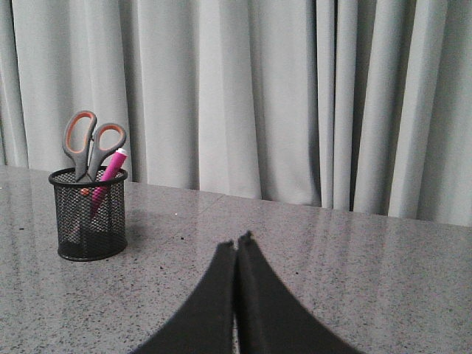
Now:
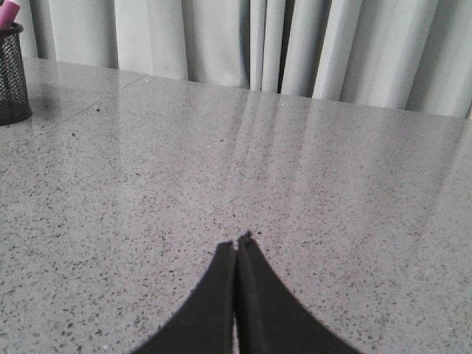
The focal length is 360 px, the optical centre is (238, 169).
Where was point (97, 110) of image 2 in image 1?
[181, 238]
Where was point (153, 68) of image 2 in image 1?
[229, 189]
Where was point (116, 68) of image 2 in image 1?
[197, 189]
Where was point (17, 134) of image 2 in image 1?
[114, 269]
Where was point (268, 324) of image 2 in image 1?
on the gripper
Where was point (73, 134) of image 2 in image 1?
[161, 267]
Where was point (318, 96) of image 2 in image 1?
[394, 214]
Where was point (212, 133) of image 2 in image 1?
[286, 264]
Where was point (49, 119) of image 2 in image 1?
[141, 250]
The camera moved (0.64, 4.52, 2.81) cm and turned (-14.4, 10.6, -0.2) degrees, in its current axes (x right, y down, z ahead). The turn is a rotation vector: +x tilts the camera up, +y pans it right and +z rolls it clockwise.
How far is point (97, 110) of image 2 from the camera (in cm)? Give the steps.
Match in image 1: (181, 238)
Lens distortion: small
Without the rotation = (181, 238) rotated by (14.4, -10.6, 0.2) degrees = (111, 147)
Shift in y = 147 - 110 = 37 px
Pixels from centre = 147 - 169 = -22 px
Depth = (focal length * move down - pixels from centre * move ahead) / shift = (360 * 4.52 - (-22) * 2.81) / 37 = (1627.2 - (-61.82)) / 37 = 1689.02 / 37 = 45.6 cm
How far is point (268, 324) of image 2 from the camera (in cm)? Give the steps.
Match in image 1: it moves with the camera, so can't triangulate
Depth ≈ 6.9 cm
